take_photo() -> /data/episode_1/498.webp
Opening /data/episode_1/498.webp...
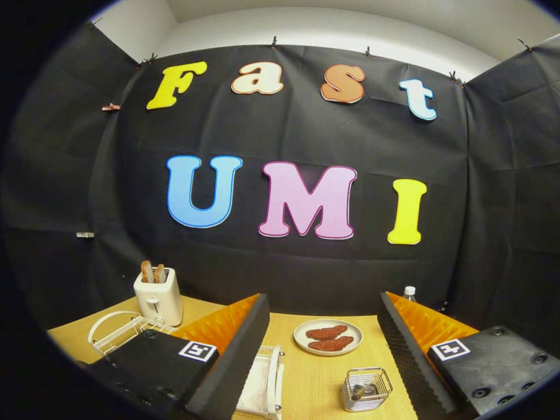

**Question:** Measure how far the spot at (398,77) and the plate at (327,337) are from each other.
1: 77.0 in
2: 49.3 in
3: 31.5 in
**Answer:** 2

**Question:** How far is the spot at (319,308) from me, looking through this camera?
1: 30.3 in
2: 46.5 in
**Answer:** 1

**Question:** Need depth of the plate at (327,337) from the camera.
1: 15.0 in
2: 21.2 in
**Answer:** 2

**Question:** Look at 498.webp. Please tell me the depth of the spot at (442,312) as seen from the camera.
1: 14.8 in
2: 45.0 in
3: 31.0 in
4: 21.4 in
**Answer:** 3

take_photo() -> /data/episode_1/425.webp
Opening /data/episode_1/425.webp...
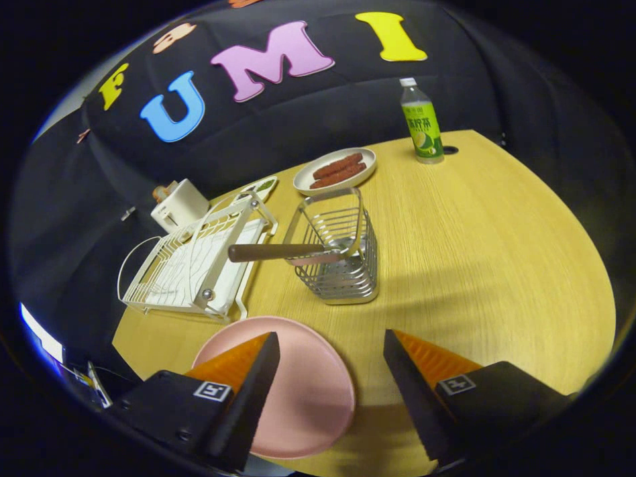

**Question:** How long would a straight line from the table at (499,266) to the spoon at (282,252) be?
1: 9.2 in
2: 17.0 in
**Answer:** 1

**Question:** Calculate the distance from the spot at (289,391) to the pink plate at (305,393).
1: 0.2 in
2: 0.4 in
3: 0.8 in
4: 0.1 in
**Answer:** 3

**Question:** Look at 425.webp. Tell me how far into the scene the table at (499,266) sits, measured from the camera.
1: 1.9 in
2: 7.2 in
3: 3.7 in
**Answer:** 2

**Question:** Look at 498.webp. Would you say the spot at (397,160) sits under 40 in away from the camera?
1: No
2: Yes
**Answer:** 2

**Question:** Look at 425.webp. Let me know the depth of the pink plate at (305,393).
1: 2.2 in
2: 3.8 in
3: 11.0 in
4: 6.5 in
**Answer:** 4

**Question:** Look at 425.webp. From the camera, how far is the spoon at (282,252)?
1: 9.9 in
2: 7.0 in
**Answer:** 2

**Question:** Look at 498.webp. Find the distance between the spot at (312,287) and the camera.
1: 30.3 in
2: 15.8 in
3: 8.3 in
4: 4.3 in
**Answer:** 1

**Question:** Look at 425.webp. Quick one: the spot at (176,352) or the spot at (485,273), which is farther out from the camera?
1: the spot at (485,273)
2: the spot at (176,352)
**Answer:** 2

